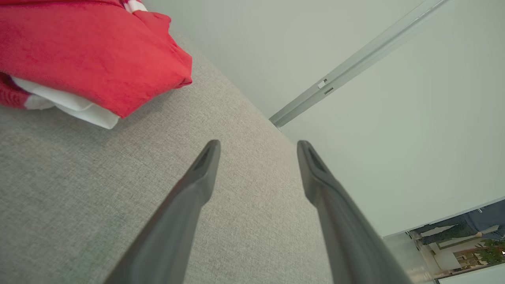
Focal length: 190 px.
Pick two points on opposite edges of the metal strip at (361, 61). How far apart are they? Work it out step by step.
True size ≈ 6.5 cm
Edges: (355, 52), (367, 68)
Size in the image = √((367 − 355)² + (68 − 52)²) = 20 px
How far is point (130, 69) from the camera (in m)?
0.134
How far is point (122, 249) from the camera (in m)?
0.133
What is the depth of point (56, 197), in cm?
12.1
